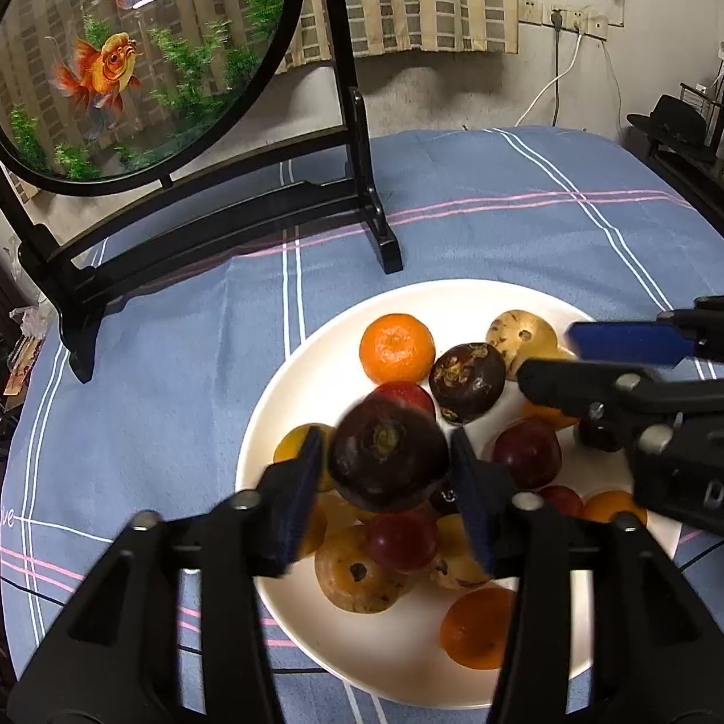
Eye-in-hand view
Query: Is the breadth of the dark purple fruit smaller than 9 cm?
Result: Yep
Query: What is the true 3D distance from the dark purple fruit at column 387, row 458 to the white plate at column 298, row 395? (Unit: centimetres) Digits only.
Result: 11.6
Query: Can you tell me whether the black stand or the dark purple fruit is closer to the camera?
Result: dark purple fruit
